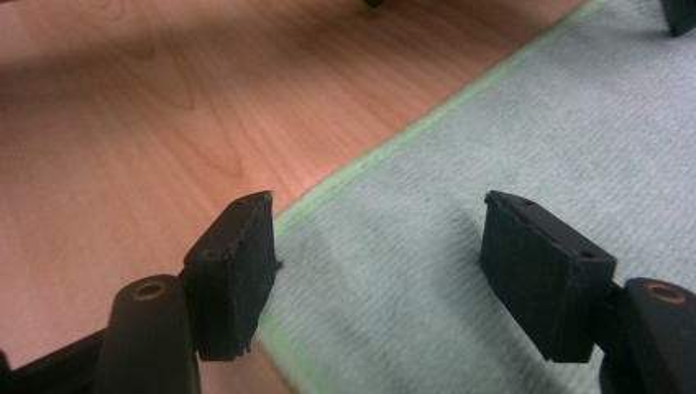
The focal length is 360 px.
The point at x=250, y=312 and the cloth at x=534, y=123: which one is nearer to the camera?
The point at x=250, y=312 is closer to the camera.

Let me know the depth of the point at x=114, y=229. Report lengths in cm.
It's roughly 11.5 centimeters from the lens.

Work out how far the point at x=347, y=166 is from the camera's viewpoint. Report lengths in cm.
12.6 centimeters from the camera.

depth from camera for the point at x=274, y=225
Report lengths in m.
It's about 0.115 meters away.

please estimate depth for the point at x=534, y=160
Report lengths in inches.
Approximately 5.0 inches.

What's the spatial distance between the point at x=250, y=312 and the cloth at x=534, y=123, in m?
About 0.121 meters apart.

